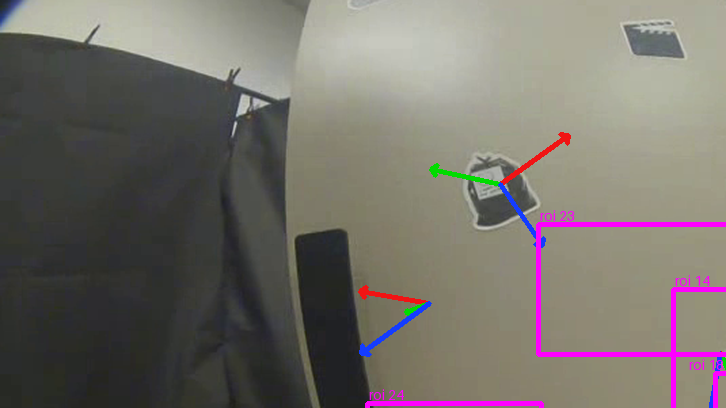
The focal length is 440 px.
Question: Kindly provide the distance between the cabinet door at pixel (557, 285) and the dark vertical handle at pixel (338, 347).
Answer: 123 mm

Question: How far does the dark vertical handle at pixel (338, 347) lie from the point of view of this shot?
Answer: 232 mm

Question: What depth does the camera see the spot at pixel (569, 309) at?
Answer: 196 mm

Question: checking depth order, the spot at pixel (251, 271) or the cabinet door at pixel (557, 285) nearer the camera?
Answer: The cabinet door at pixel (557, 285)

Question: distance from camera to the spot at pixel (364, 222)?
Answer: 255 mm

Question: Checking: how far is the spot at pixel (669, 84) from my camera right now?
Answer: 205 mm

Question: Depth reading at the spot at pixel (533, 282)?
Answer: 207 mm

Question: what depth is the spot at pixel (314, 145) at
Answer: 285 mm

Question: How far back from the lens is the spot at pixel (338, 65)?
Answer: 299 mm

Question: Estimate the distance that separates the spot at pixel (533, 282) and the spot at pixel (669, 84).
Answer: 154 mm

